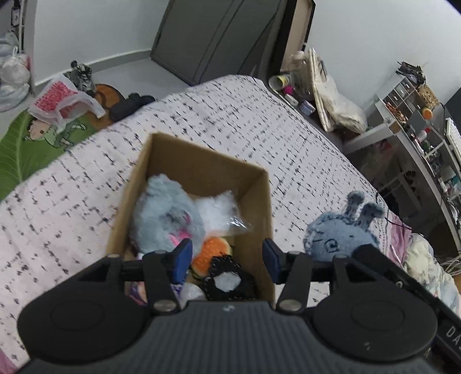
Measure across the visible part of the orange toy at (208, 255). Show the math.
True size ≈ 5.6 cm
Edges: (192, 269), (226, 240)
Size in pixels = sqrt((226 - 192)^2 + (269 - 240)^2) = 45 px
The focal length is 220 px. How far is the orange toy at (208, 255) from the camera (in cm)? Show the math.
Distance = focal length * true size / size in pixels = 220 * 5.6 / 45 = 27.4 cm
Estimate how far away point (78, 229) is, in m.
0.218
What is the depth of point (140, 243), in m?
0.201
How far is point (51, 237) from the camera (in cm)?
19.1
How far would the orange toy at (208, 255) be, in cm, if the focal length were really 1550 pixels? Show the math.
Distance = focal length * true size / size in pixels = 1550 * 5.6 / 45 = 192.9 cm
